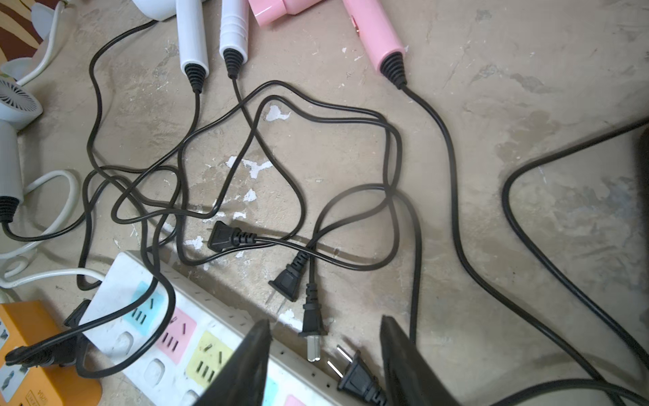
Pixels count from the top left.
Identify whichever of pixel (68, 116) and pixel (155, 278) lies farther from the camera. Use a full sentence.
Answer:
Checking pixel (68, 116) against pixel (155, 278), the farther from the camera turns out to be pixel (68, 116).
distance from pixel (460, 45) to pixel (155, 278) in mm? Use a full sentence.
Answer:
A string stretched from pixel (460, 45) to pixel (155, 278) would measure 375 millimeters.
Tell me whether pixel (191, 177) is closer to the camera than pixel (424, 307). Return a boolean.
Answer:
false
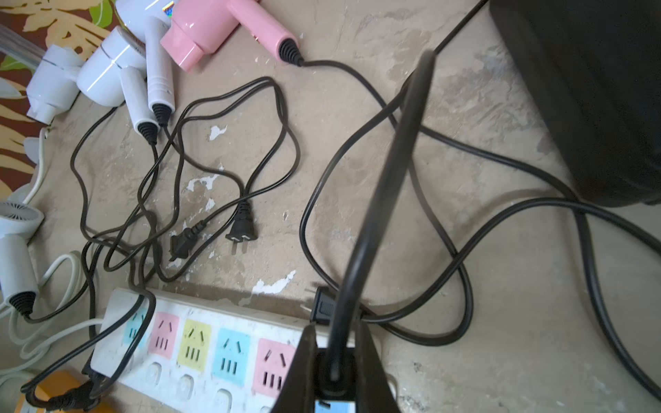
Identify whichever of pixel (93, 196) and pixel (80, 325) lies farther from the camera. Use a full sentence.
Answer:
Checking pixel (93, 196) against pixel (80, 325), the farther from the camera turns out to be pixel (93, 196).
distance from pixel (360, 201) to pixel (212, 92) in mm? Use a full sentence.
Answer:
A string stretched from pixel (360, 201) to pixel (212, 92) would measure 283 millimeters.
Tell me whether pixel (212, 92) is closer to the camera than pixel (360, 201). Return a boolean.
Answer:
false
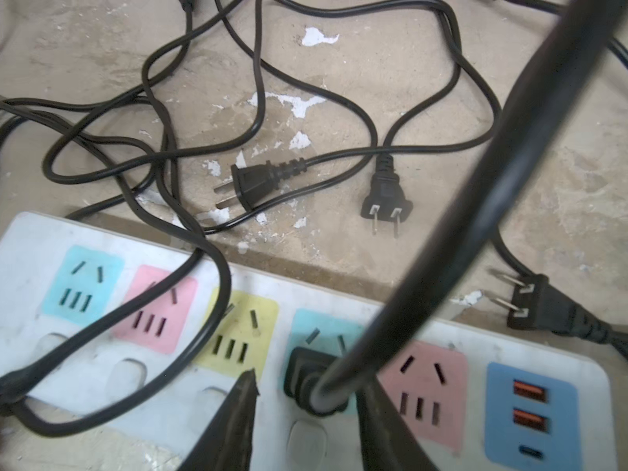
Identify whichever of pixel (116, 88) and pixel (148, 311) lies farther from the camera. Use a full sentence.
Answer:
Checking pixel (116, 88) against pixel (148, 311), the farther from the camera turns out to be pixel (116, 88).
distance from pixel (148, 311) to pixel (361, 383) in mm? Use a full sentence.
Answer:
A string stretched from pixel (148, 311) to pixel (361, 383) would measure 115 millimeters.
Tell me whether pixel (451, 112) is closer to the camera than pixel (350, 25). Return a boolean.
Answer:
true
